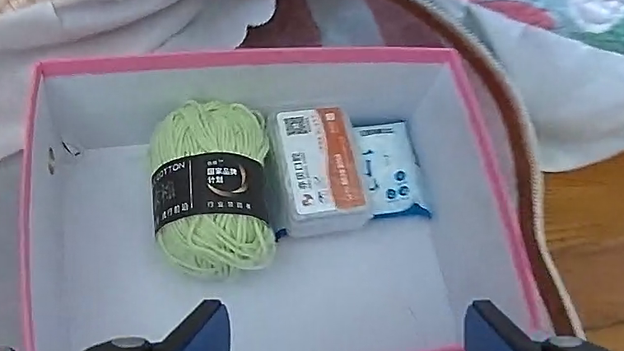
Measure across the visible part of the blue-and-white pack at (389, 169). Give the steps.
Physical size: about 7.1 cm
Opposite edges: (379, 124), (400, 214)
Apparent size = sqrt((400 - 379)^2 + (214 - 124)^2) = 92 px
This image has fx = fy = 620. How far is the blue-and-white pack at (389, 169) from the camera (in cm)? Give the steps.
Distance = focal length * physical size / apparent size = 620 * 7.1 / 92 = 47.8 cm
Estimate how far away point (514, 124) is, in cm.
46.3
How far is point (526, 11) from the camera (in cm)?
38.7
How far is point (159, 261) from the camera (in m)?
0.40
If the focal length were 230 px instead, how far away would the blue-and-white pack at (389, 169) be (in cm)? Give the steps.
Distance = focal length * physical size / apparent size = 230 * 7.1 / 92 = 17.8 cm
